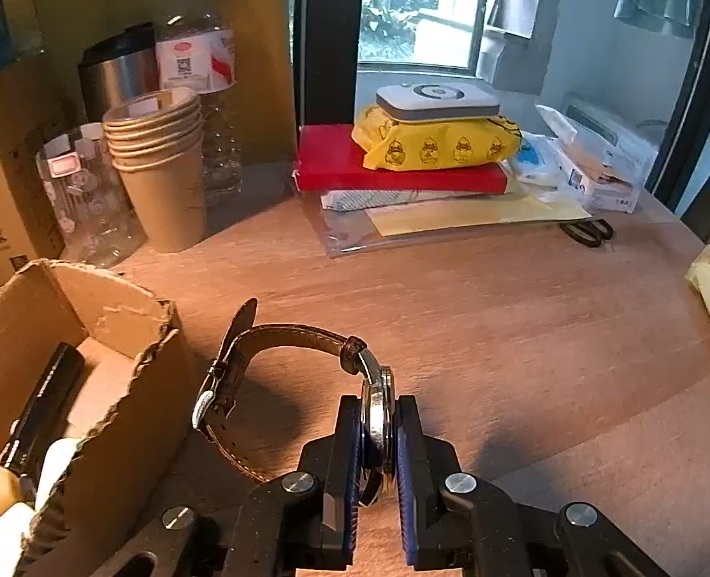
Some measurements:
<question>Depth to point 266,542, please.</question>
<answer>5.8 cm from the camera.</answer>
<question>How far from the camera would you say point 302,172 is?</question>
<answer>30.5 cm or so.</answer>
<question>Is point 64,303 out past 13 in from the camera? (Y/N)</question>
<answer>N</answer>
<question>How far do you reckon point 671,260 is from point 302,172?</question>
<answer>Just about 36.0 cm.</answer>
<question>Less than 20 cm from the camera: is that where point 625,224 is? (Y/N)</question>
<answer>N</answer>
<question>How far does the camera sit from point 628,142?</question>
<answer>The depth is 150.8 cm.</answer>
